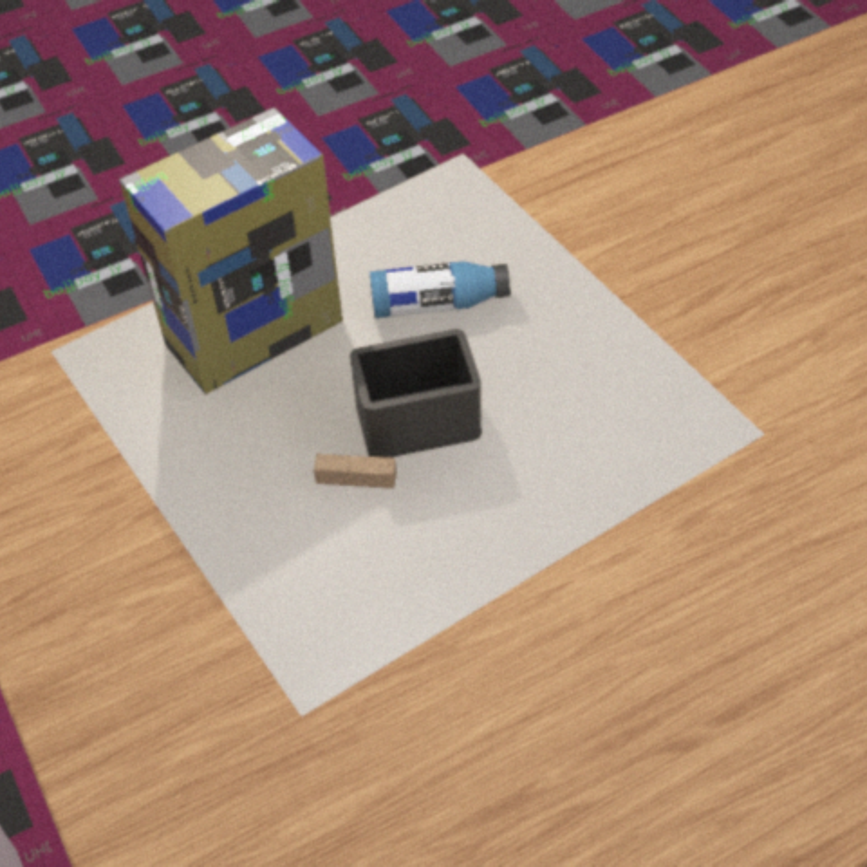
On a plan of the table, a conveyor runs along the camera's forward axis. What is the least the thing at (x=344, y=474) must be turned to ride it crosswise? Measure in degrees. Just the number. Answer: 6
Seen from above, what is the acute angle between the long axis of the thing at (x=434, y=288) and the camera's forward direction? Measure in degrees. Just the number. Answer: 86
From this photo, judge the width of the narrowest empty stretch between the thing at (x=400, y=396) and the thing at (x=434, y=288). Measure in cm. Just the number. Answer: 7.1
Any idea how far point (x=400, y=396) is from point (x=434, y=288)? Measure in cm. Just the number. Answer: 10.5
